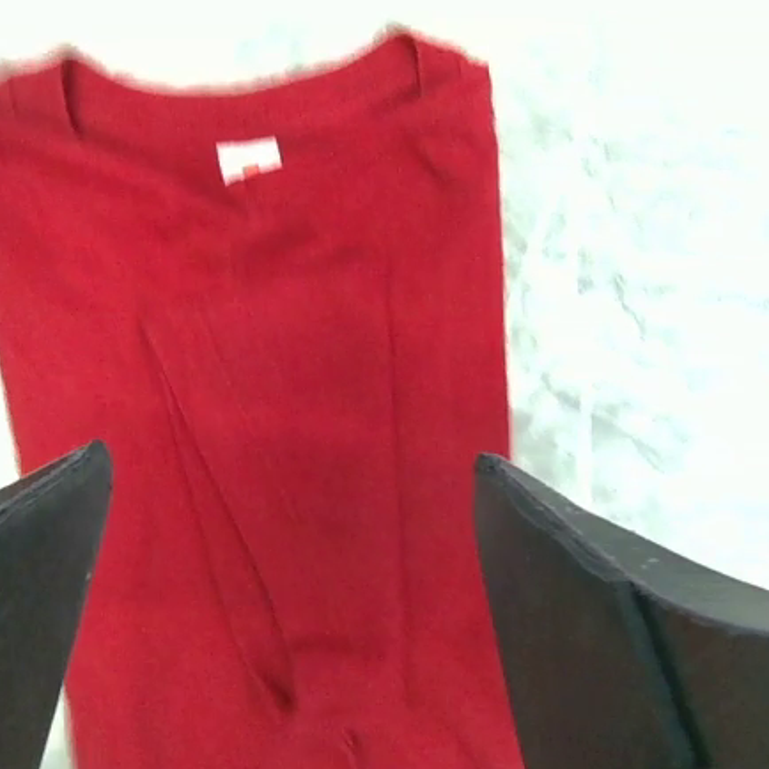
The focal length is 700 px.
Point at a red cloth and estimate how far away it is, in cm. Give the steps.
Location: (277, 342)
Endpoints: (17, 443), (507, 415)
Apparent size = sqrt((507 - 17)**2 + (443 - 415)**2) = 491 px
True size ~ 21.2 cm
Distance = focal length * true size / apparent size = 700 * 21.2 / 491 = 30.2 cm
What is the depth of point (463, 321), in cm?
31.0
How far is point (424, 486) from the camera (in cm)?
30.7
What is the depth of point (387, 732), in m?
0.307
